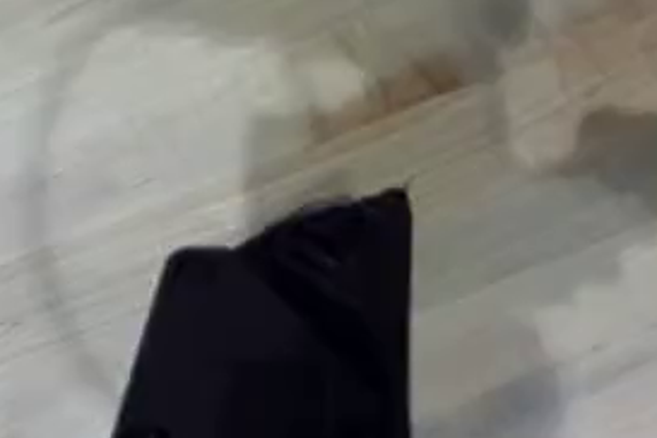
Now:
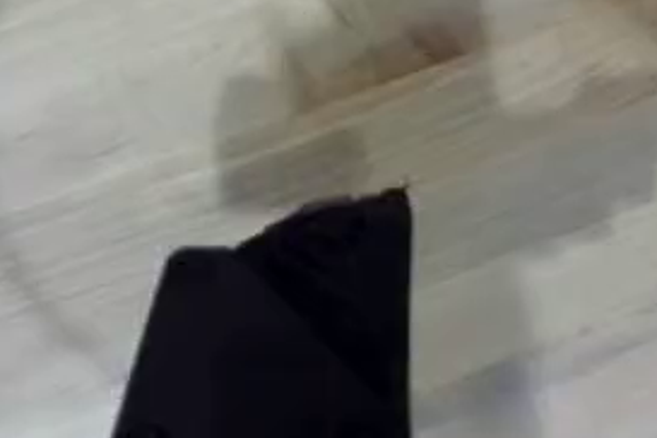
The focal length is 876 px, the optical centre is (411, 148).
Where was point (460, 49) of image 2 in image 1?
[462, 80]
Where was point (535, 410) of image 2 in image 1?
[551, 428]
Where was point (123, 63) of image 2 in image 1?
[152, 103]
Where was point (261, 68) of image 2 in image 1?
[278, 103]
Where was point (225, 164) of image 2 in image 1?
[246, 195]
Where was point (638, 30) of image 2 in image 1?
[632, 55]
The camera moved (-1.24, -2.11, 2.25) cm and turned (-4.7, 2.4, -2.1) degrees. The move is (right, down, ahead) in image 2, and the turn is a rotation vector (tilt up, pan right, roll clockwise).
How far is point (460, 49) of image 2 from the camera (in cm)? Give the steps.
Same point in image 1: (462, 80)
Lens distortion: small
Without the rotation = (462, 80) rotated by (4.7, -2.4, 2.1) degrees = (429, 9)
Shift in y = 9 − 49 = -40 px
Pixels from centre = 9 − 148 = -139 px
Depth = (focal length × move down − pixels from centre × move ahead) / shift = (876 × (-2.11) − (-139) × 2.25) / (-40) = (-1848.36 − (-312.75)) / (-40) = -1535.61 / (-40) = 38.4 cm
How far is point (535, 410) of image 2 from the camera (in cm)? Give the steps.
Same point in image 1: (551, 428)
Lens distortion: small
Without the rotation = (551, 428) rotated by (4.7, -2.4, 2.1) degrees = (502, 353)
Shift in y = 353 − 410 = -57 px
Pixels from centre = 353 − 148 = 205 px
Depth = (focal length × move down − pixels from centre × move ahead) / shift = (876 × (-2.11) − 205 × 2.25) / (-57) = (-1848.36 − 461.25) / (-57) = -2309.61 / (-57) = 40.5 cm
